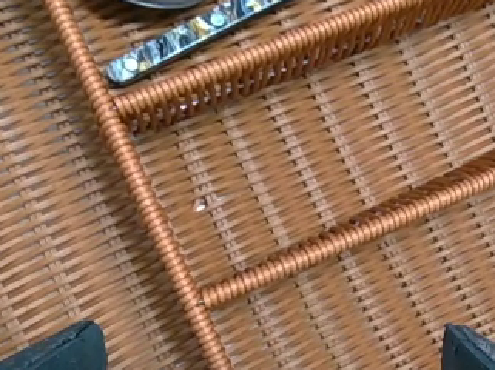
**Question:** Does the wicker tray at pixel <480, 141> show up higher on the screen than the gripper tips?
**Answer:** yep

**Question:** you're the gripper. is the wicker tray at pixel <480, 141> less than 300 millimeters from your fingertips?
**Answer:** yep

